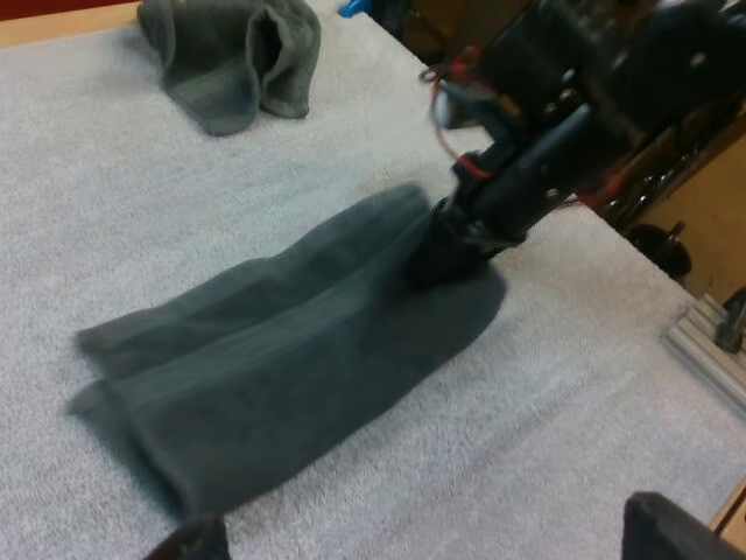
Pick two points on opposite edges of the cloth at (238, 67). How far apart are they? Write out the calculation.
Actual size ≈ 12.5 cm
Opposite edges: (163, 67), (314, 67)
Size in the image = 314 − 163 = 151 px
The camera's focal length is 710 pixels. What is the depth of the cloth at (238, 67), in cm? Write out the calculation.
Distance from the camera = focal length × actual size ÷ size in the image = 710 × 12.5 ÷ 151 = 58.8 cm
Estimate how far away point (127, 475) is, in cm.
39.7
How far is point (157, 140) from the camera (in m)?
0.558
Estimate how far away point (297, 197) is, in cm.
57.3
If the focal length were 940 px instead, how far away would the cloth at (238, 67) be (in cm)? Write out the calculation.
Distance from the camera = focal length × actual size ÷ size in the image = 940 × 12.5 ÷ 151 = 77.8 cm
